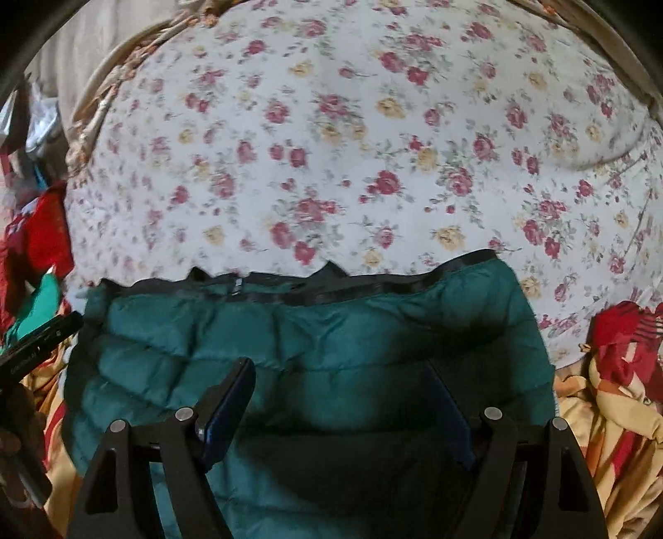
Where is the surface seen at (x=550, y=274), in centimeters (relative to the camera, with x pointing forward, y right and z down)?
(18.9, 21.8, -2.0)

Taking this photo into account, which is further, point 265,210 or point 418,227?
point 265,210

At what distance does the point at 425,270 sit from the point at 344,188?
11.0 cm

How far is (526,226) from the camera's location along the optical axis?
19.6cm

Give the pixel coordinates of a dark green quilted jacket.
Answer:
(331, 331)

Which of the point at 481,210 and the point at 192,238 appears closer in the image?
the point at 481,210

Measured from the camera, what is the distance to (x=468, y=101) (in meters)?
0.175

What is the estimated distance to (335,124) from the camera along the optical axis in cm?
21.2

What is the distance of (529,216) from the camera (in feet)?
0.640

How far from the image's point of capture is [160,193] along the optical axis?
0.928 ft

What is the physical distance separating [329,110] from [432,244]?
16.7 cm

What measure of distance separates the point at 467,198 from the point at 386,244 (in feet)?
0.313

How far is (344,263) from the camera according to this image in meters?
0.241

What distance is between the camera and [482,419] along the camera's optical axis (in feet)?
0.215

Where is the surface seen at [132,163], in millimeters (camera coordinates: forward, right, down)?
(292, -345, -222)

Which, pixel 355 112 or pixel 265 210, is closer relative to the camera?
pixel 355 112

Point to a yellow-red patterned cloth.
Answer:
(613, 415)

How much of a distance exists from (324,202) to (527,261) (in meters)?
0.211

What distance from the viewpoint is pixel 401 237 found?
0.228 metres
